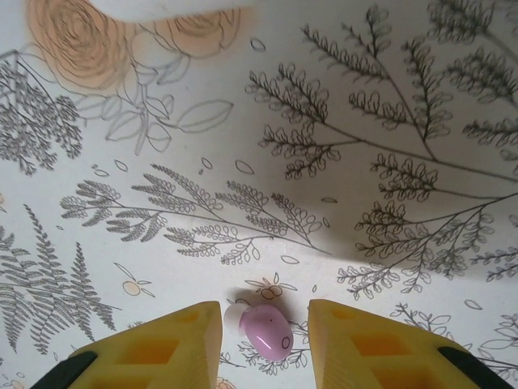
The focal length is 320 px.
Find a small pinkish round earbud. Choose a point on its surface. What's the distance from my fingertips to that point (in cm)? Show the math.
Where the fingertips would meet: at (265, 314), depth ≈ 9.3 cm
Small pinkish round earbud: at (263, 323), depth ≈ 11.5 cm
Ahead = object depth - fingertip depth = 11.5 - 9.3 = 2.2 cm
Right of the fingertips ≈ 0.0 cm
Down from the fingertips ≈ 1.2 cm
Straight-line distance = √(ahead² + right² + down²) = √(2.2² + 0.0² + 1.2²) = 2.5 cm
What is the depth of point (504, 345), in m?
0.104
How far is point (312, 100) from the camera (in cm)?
9.1
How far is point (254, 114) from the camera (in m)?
0.096
